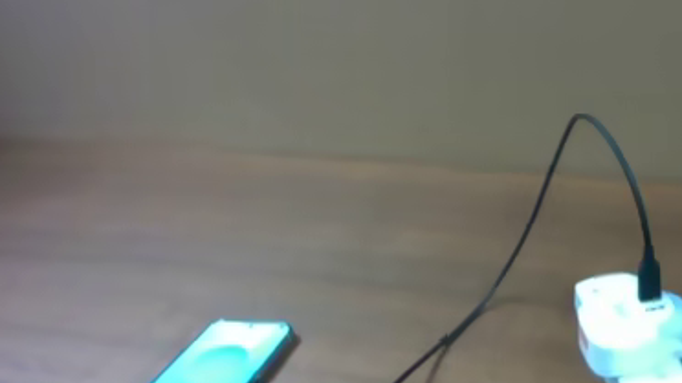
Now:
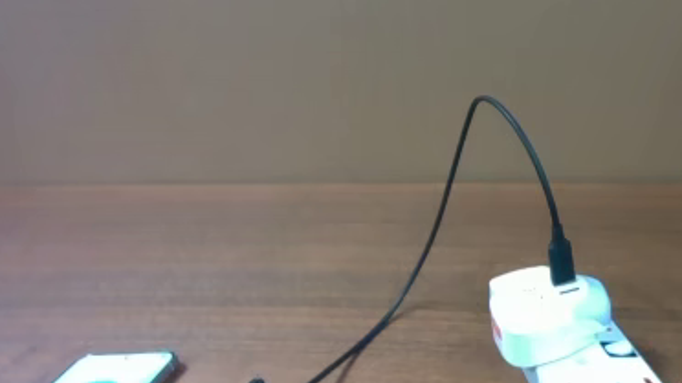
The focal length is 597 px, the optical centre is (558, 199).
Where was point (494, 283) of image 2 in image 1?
[580, 288]
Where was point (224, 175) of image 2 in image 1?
[327, 150]
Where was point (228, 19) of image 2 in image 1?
[340, 7]
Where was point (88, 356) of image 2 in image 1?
[220, 320]
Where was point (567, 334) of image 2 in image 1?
[650, 350]
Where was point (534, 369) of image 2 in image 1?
[616, 379]
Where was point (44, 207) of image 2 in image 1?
[174, 171]
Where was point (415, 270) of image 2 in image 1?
[503, 264]
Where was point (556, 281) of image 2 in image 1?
[643, 297]
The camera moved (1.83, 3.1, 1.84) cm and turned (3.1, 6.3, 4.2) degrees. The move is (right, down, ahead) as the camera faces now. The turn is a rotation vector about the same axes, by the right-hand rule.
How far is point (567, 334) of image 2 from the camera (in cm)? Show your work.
In image 1: (650, 350)
Lens distortion: small
With the camera's turn undone = (650, 350) rotated by (-3.1, -6.3, -4.2) degrees = (597, 378)
Disparity in y = 378 - 334 = 44 px
Pixels from centre = 378 - 199 = 179 px
Depth = (focal length · move down - pixels from centre · move ahead) / disparity = (597 · 3.1 - 179 · 1.84) / 44 = (1850.7 - 329.36) / 44 = 1521.34 / 44 = 34.6 cm
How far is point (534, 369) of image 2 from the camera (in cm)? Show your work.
In image 1: (616, 379)
Lens distortion: small
With the camera's turn undone = (616, 379) rotated by (-3.1, -6.3, -4.2) degrees = (565, 411)
Disparity in y = 411 - 369 = 42 px
Pixels from centre = 411 - 199 = 212 px
Depth = (focal length · move down - pixels from centre · move ahead) / disparity = (597 · 3.1 - 212 · 1.84) / 42 = (1850.7 - 390.08) / 42 = 1460.62 / 42 = 34.8 cm
